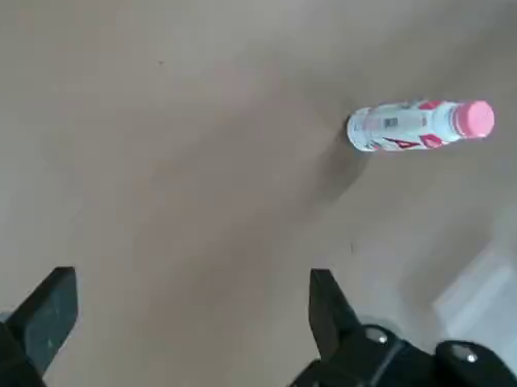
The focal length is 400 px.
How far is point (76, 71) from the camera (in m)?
0.497
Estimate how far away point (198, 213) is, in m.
0.542
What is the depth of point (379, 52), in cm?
63.4
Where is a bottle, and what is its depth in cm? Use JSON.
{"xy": [409, 126], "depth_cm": 49.2}
